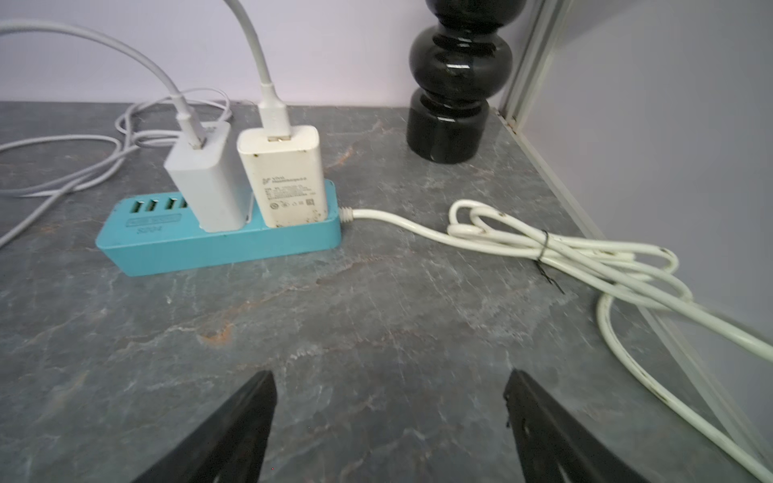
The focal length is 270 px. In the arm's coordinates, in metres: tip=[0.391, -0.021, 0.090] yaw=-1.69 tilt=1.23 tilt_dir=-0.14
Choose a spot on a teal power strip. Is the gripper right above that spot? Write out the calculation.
Teal power strip: pixel (151, 238)
Going straight down, the gripper lands at: (382, 435)
Error right in the image ~ -0.160 m
Error up in the image ~ 0.096 m
Image right, in the arm's axes = (cos(yaw), sin(yaw)) = (cos(-1.69), sin(-1.69)) = (-0.119, -0.993)
Image up, in the arm's axes = (-sin(yaw), cos(yaw)) = (0.993, -0.119)
Move = error right * image right + error up * image up = -0.160 * (-0.119, -0.993) + 0.096 * (0.993, -0.119) = (0.114, 0.147) m
New position = tip + move = (0.391, -0.021) + (0.114, 0.147) = (0.505, 0.126) m
Length of the move = sqrt(0.114**2 + 0.147**2) = 0.186 m
Lined up (within 0.02 m)? 0.186 >= 0.02, so no
